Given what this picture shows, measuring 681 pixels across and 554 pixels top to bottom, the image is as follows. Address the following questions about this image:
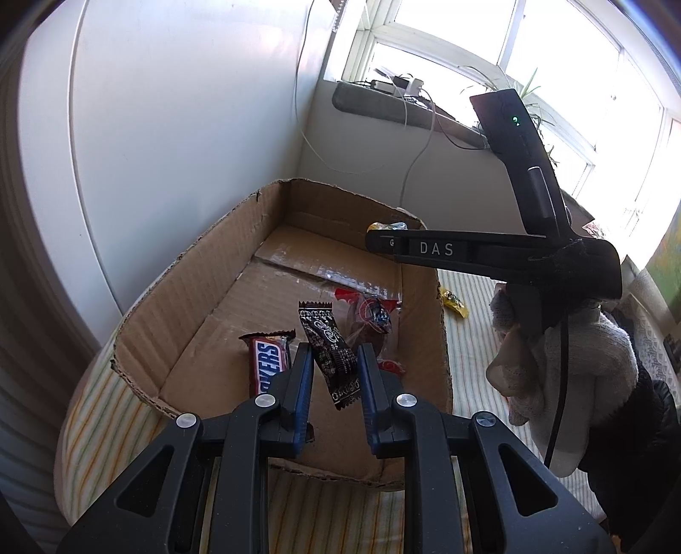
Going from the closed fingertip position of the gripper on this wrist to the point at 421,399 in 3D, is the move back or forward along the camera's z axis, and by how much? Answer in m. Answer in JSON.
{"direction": "back", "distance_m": 0.053}

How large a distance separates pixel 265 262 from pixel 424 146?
55.0 centimetres

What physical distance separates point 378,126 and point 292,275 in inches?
20.67

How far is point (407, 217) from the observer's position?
0.901 ft

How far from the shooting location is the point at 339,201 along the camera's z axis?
285 millimetres

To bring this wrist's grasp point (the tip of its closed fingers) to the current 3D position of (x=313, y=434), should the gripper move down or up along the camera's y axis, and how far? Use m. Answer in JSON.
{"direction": "down", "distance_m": 0.051}

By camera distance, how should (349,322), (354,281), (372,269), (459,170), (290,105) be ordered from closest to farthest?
(349,322) < (354,281) < (372,269) < (290,105) < (459,170)

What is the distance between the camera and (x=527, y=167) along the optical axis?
89 millimetres

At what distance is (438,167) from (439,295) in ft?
1.830

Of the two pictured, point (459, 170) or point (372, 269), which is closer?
point (372, 269)

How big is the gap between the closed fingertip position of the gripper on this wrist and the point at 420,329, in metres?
0.088

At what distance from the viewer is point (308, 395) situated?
0.290ft

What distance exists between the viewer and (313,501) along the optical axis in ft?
0.374

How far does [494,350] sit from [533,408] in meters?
0.157

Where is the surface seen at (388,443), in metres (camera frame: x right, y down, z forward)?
(0.015, 0.046, 0.065)

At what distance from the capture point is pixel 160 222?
206mm

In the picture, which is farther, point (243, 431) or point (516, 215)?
point (516, 215)

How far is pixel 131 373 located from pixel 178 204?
189 millimetres

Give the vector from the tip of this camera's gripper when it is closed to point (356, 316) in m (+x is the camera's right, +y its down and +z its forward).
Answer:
(0.016, -0.010, 0.063)

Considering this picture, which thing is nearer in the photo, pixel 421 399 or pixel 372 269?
pixel 421 399

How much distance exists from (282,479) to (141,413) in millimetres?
98

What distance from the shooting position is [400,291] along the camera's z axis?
0.879ft

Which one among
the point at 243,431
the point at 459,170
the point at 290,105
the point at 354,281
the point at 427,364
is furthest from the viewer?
the point at 459,170

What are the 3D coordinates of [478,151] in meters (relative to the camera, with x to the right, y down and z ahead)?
(0.375, -0.346, 0.550)

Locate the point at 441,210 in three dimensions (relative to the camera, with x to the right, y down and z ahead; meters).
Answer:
(0.297, -0.205, 0.674)

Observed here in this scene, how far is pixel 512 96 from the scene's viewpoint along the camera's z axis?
84 millimetres

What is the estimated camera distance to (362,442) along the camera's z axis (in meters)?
0.146
